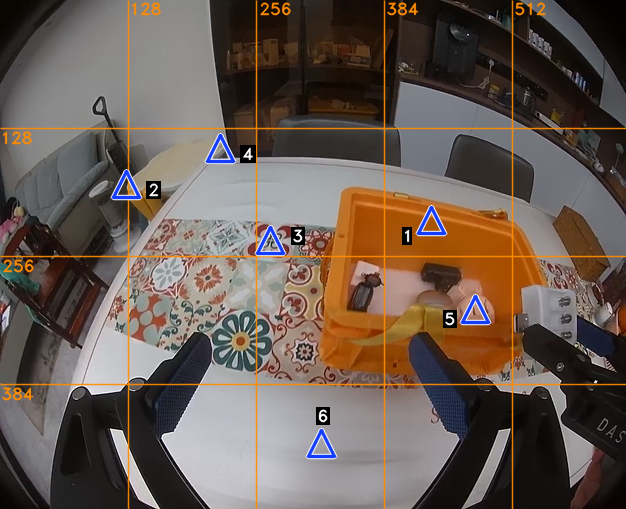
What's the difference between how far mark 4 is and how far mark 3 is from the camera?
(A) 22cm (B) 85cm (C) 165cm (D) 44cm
B
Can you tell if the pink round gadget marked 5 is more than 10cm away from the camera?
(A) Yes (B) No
A
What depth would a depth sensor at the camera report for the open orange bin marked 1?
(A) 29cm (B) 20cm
A
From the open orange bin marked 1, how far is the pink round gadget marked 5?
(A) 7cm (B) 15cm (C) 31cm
B
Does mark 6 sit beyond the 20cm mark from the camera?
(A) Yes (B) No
A
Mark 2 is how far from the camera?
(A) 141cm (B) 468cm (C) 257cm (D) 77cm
A
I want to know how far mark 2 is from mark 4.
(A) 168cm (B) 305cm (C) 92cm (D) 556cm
C
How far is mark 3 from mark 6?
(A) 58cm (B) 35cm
B
